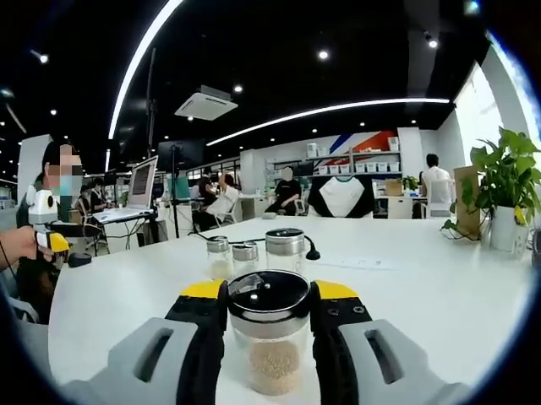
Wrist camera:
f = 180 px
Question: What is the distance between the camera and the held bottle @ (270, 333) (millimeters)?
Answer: The distance between the lens and the held bottle @ (270, 333) is 80 mm.

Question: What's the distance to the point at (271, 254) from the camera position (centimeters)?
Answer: The point at (271, 254) lies at roughly 22.7 cm from the camera.

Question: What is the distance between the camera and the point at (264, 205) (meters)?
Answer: From the lens, the point at (264, 205) is about 3.697 m away.

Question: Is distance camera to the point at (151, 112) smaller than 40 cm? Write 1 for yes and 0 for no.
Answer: 0

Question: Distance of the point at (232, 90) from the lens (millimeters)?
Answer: The z-distance from the camera to the point at (232, 90) is 2882 mm.

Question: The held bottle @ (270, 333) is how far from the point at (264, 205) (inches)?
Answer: The estimated distance from the held bottle @ (270, 333) to the point at (264, 205) is 142.5 in.

